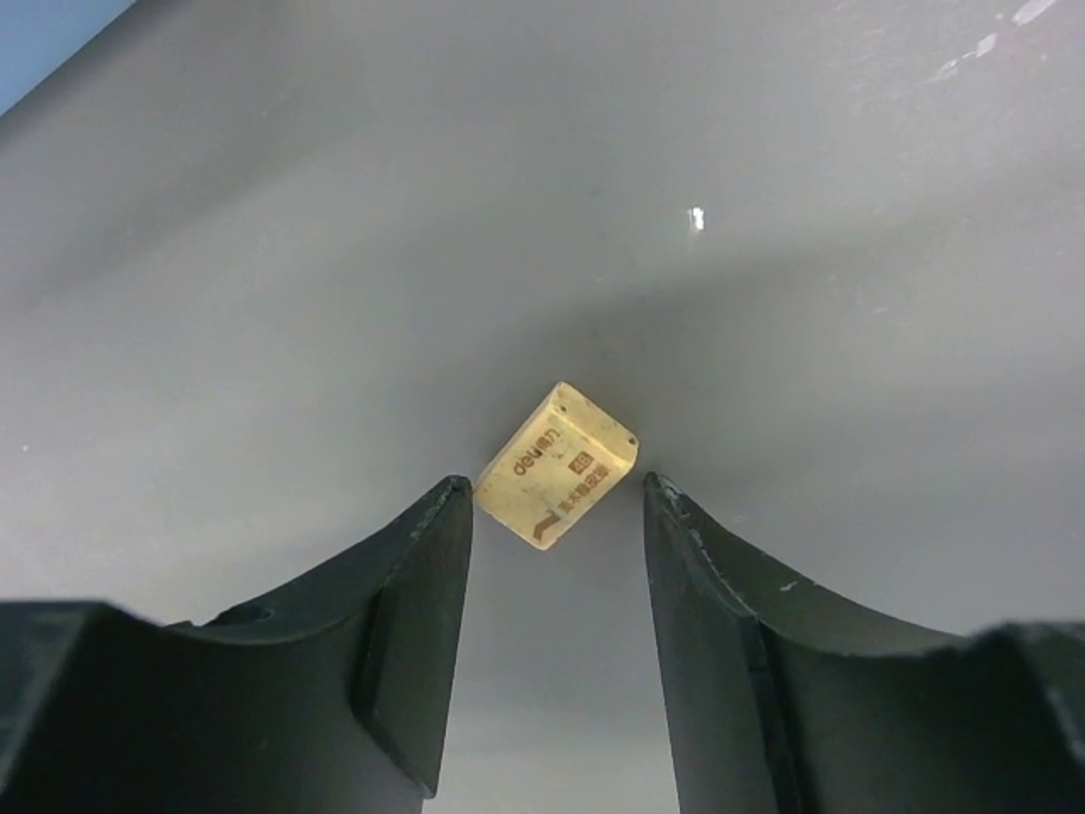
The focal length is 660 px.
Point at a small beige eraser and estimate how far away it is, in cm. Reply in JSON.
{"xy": [570, 453], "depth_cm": 13.4}
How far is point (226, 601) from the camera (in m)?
0.21
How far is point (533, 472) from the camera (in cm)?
13.9
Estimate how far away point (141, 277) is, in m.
0.15
